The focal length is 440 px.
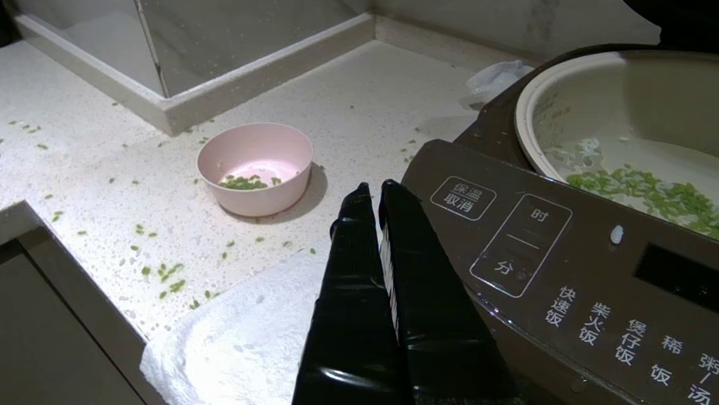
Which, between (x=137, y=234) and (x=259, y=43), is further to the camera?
(x=259, y=43)

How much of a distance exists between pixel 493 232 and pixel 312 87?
53.2cm

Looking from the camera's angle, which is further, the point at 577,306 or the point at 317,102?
the point at 317,102

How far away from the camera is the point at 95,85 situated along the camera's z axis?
2.115ft

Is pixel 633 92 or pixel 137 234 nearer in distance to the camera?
pixel 633 92

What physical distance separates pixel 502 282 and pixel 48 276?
58.5 centimetres

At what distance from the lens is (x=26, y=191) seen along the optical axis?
476 mm

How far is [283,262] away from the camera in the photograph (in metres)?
0.399

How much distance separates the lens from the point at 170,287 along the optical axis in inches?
15.02

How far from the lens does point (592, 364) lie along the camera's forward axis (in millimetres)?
130

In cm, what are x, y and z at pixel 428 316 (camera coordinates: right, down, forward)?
(1.3, 2.2, 8.3)

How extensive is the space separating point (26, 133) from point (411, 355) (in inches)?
26.18

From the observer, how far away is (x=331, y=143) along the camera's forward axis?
0.548 m

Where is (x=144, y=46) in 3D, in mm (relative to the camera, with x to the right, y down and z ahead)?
(-249, -179, 507)

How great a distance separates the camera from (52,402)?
62.9 centimetres

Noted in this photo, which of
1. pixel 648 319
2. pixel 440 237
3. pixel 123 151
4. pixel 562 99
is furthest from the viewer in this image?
pixel 123 151

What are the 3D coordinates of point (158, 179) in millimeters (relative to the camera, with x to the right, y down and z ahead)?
(-227, -26, 492)

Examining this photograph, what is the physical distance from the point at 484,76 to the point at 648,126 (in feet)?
0.810

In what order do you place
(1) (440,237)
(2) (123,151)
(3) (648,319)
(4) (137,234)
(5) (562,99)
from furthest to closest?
1. (2) (123,151)
2. (4) (137,234)
3. (5) (562,99)
4. (1) (440,237)
5. (3) (648,319)

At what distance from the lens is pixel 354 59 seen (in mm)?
726

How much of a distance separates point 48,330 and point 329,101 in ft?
1.605

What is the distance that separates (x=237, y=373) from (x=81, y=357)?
0.465 metres

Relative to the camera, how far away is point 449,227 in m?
0.173
